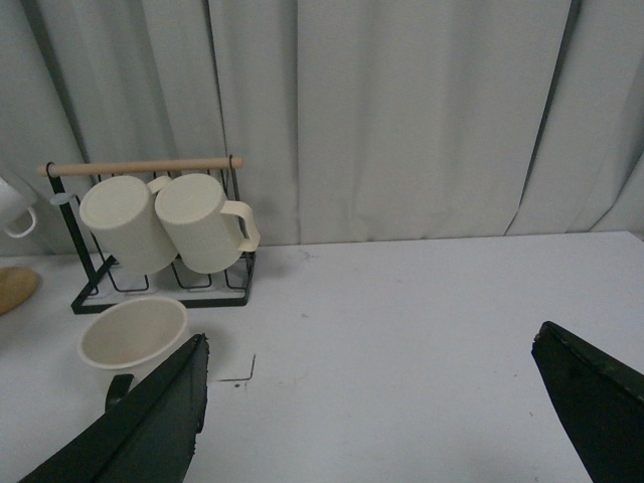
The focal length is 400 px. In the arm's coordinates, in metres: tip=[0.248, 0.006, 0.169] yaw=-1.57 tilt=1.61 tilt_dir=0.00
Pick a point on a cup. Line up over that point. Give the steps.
Cup: at (131, 332)
Where the gripper would land: below the image
Error right in the image ≈ -0.206 m
Error up in the image ≈ 0.236 m
Image right, in the arm's axes = (cos(yaw), sin(yaw)) = (cos(-1.57), sin(-1.57)) = (0.001, -1.000)
Image up, in the arm's axes = (-sin(yaw), cos(yaw)) = (1.000, 0.001)
Move = error right · image right + error up · image up = -0.206 · (0.001, -1.000) + 0.236 · (1.000, 0.001) = (0.236, 0.206) m
New position = tip + move = (0.248, 0.006) + (0.236, 0.206) = (0.484, 0.212) m
Distance to move = √(0.236² + 0.206²) = 0.313 m
Lined up before moving (within 0.02 m)? 0.313 ≥ 0.02, so no
